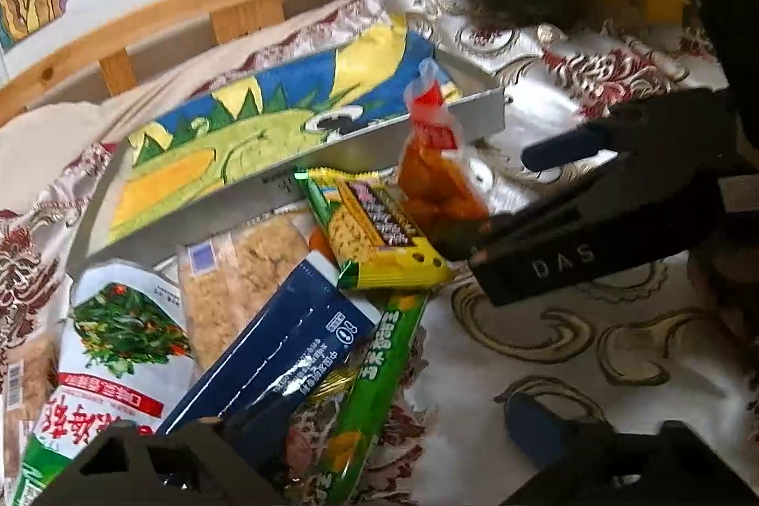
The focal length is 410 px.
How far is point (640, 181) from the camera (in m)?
0.106
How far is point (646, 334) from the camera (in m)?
0.161
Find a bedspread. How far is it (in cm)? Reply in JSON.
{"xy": [634, 346], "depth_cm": 15.8}
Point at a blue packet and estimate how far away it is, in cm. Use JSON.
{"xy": [305, 331], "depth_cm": 16.9}
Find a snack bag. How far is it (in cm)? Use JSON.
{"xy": [377, 245], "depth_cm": 18.4}
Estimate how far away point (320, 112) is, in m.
0.350
